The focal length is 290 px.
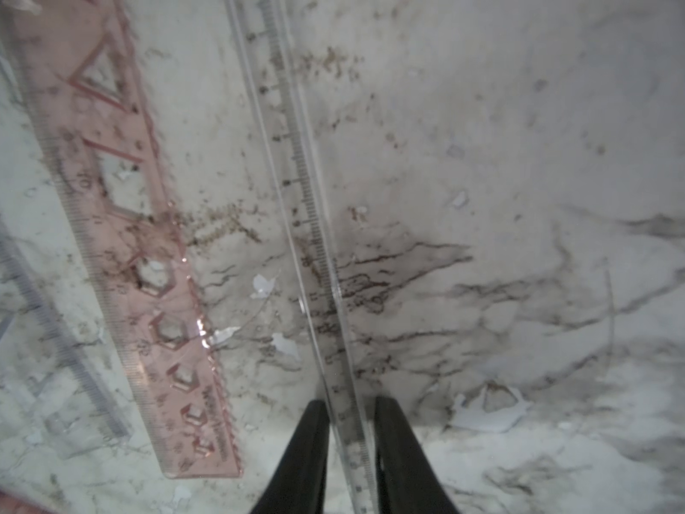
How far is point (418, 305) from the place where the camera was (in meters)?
0.084

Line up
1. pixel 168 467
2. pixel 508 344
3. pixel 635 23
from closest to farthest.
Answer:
pixel 635 23, pixel 508 344, pixel 168 467

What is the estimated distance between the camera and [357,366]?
3.61 inches

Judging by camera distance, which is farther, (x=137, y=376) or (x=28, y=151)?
(x=137, y=376)

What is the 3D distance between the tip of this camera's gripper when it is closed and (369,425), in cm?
0.9

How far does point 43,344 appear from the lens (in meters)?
0.096

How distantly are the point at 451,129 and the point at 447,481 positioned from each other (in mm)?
111

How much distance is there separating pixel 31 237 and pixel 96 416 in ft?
0.205

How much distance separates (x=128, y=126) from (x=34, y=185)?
0.109ft

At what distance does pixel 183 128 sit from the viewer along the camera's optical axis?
7.3 centimetres

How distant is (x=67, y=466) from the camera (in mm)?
113

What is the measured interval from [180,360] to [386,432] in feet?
0.224

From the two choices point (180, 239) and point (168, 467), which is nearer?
point (180, 239)

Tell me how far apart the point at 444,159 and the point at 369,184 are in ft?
0.064

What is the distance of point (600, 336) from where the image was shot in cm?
8.4

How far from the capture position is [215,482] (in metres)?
0.111

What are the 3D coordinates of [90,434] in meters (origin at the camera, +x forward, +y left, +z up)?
(0.107, 0.093, -0.061)

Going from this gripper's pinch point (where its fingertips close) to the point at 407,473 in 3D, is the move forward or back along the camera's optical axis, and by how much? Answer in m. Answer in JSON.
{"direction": "back", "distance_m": 0.032}

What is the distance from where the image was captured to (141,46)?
0.068 metres

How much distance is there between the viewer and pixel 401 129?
7.0cm

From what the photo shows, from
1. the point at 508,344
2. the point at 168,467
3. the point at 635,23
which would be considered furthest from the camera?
the point at 168,467

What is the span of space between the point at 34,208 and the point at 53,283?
21 millimetres

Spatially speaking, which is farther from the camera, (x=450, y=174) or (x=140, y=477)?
(x=140, y=477)

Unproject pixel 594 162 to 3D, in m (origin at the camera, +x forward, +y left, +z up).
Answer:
(0.070, -0.062, 0.022)

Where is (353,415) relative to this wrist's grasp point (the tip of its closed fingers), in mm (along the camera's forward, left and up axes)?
(2, -3, 0)

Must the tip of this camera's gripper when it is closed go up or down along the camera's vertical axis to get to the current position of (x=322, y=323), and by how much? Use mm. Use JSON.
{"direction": "up", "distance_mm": 31}

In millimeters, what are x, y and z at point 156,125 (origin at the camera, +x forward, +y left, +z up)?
(73, 47, 31)
